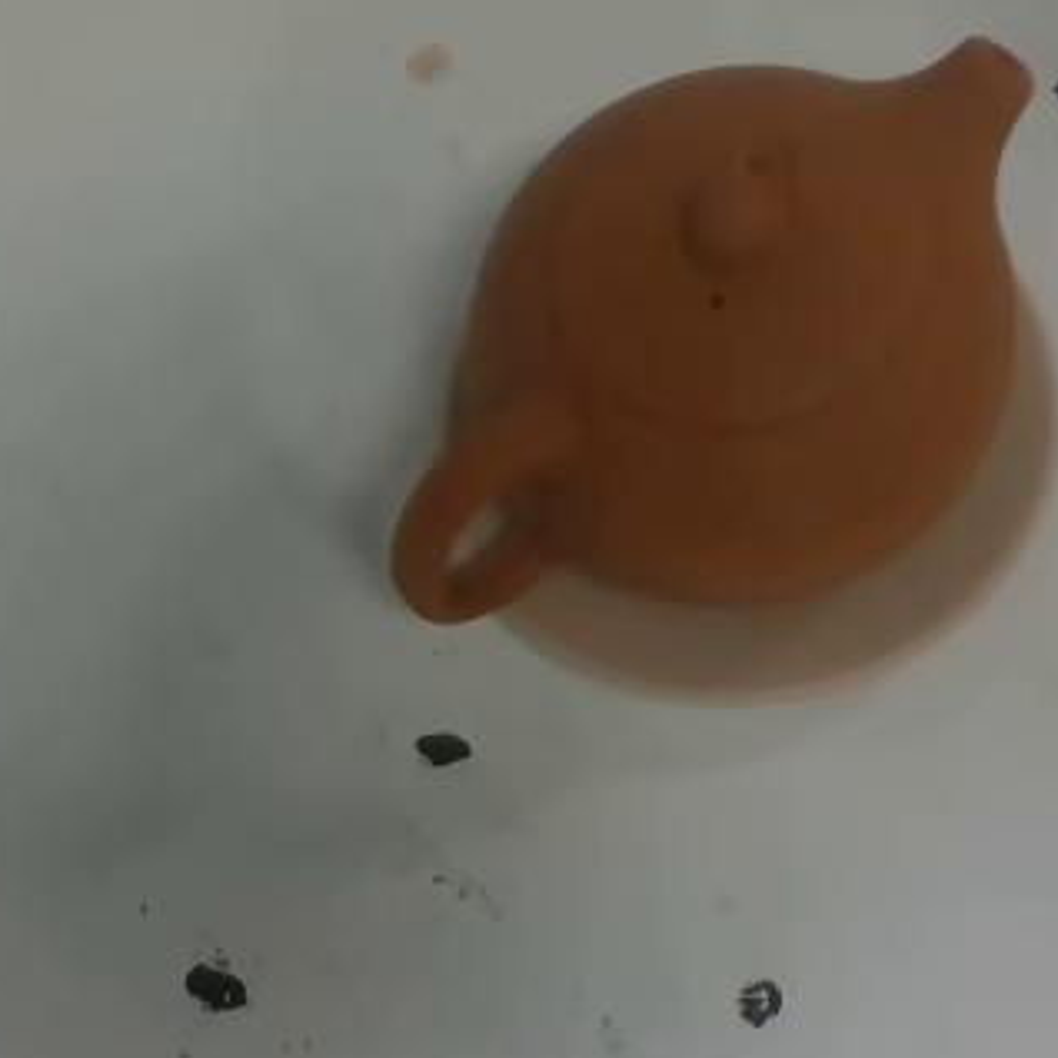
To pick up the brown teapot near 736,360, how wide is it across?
Approximately 9.1cm
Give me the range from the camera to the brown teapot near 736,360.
Approximately 31.7cm
